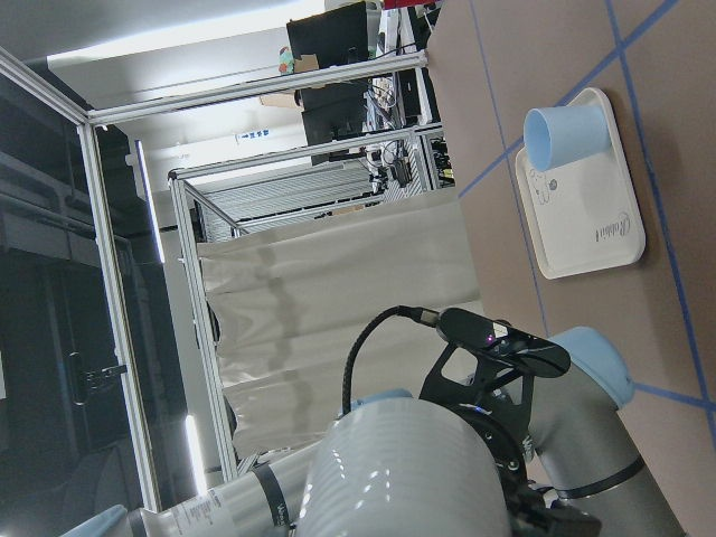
How wide does the blue cup at (563, 134) measure?
(A) 0.097m (B) 0.064m
(B) 0.064m
